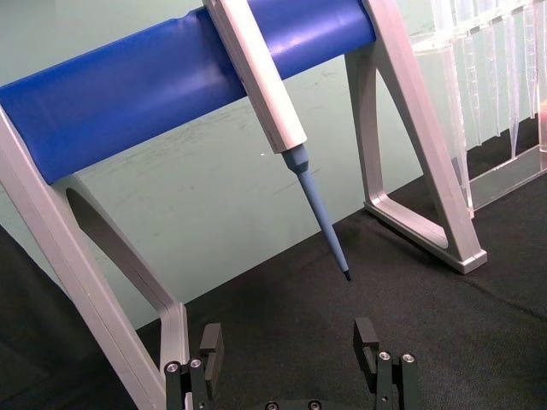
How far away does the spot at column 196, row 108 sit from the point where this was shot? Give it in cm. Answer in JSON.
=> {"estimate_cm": 24.3}
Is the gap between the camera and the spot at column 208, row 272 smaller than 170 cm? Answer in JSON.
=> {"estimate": true}
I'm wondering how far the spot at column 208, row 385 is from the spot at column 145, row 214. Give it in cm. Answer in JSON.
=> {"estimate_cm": 55.7}
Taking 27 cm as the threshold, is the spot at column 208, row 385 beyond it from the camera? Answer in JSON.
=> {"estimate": false}
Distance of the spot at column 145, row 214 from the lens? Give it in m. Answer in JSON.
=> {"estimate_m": 0.653}
